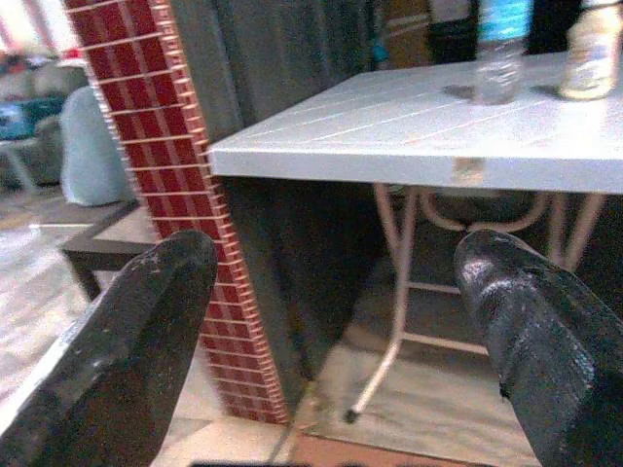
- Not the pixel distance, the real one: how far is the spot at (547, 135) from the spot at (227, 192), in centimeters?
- 45.6 centimeters
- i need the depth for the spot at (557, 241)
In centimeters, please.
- 82.8 centimeters
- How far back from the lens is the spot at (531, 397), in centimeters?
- 7.0 centimeters
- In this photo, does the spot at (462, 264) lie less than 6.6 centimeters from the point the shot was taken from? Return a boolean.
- false
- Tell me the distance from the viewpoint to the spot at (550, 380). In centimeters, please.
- 6.5 centimeters
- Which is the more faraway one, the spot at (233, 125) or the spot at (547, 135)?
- the spot at (233, 125)
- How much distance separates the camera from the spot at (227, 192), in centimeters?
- 65.3 centimeters
